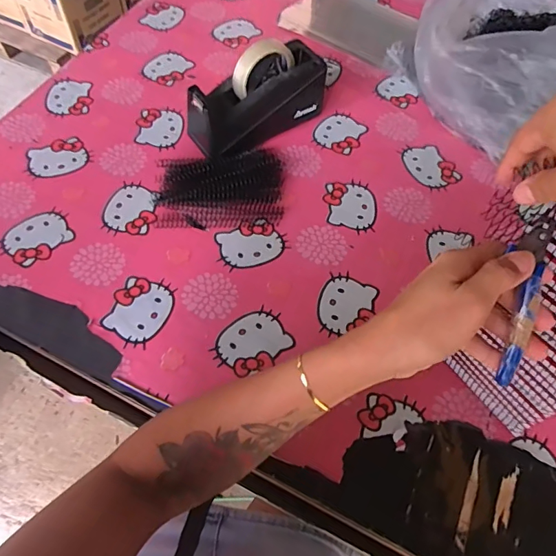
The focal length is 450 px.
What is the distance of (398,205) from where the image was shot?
63.5cm

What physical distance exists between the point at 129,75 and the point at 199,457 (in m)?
0.671

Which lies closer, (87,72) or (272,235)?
(272,235)

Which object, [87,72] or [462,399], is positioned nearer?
[462,399]

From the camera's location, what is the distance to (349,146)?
694 millimetres

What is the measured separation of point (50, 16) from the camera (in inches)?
79.73

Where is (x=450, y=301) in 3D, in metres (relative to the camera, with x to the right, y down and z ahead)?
(0.106, 0.015, 0.275)

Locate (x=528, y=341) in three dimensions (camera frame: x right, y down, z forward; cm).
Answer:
(17.9, 4.5, 31.9)

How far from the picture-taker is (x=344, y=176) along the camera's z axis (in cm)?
66.1

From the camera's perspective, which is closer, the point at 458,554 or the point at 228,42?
the point at 458,554

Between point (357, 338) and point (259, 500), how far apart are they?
47.6 centimetres

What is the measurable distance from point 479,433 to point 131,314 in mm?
417

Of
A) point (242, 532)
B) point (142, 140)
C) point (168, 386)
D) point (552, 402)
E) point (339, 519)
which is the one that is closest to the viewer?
point (552, 402)

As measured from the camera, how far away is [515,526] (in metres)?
0.441

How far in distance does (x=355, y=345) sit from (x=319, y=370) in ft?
0.104

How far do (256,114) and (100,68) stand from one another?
0.335 metres

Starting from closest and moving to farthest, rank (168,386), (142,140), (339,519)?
(339,519)
(168,386)
(142,140)

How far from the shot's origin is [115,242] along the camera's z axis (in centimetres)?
58.9

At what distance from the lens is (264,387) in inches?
12.68

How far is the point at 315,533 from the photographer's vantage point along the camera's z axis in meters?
0.585

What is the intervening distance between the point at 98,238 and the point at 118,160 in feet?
0.467

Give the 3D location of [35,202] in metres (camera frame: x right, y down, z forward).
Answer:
(-0.335, -0.104, 0.617)

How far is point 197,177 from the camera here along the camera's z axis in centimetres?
61.7
